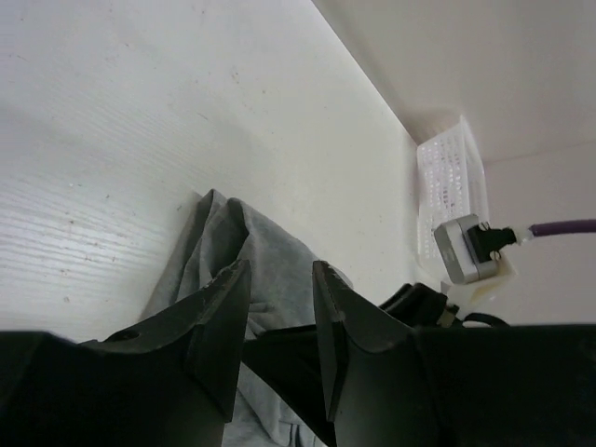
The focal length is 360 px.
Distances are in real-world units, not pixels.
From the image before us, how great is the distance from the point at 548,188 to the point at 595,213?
3.98 inches

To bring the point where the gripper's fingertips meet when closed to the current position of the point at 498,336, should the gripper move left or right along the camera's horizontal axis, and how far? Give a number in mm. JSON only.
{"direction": "right", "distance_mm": 24}

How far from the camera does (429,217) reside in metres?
0.72

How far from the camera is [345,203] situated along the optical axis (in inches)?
19.69

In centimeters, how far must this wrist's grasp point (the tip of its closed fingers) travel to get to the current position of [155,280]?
14.2

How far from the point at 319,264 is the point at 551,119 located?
0.81 meters

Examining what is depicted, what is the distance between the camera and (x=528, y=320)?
755 millimetres

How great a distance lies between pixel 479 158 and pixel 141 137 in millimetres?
844

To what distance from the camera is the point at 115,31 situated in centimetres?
25.5

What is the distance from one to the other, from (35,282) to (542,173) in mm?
966

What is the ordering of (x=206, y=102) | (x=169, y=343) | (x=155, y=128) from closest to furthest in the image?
1. (x=169, y=343)
2. (x=155, y=128)
3. (x=206, y=102)

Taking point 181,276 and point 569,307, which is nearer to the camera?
point 181,276

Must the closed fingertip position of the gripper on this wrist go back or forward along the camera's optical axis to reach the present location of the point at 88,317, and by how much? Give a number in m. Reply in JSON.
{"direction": "forward", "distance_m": 0.069}

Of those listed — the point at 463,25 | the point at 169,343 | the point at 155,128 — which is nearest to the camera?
the point at 169,343

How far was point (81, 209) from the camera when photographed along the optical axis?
22.2 centimetres

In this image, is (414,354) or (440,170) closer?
(414,354)

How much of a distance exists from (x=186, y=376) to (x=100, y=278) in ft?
0.61

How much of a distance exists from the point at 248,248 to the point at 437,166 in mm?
578

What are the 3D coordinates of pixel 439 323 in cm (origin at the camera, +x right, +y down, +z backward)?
(8.1, 5.2, -19.9)

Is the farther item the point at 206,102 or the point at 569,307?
the point at 569,307

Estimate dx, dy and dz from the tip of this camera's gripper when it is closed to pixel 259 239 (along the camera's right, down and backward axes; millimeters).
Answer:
(-21, -8, -147)

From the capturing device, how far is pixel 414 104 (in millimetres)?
726

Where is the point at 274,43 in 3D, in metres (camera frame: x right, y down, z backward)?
(-0.019, -0.211, -0.410)

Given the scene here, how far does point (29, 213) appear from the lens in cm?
20.0

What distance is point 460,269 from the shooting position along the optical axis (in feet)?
0.73

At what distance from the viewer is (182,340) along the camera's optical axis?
0.07 m

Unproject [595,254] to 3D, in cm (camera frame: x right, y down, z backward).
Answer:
(61.3, 5.2, -72.3)
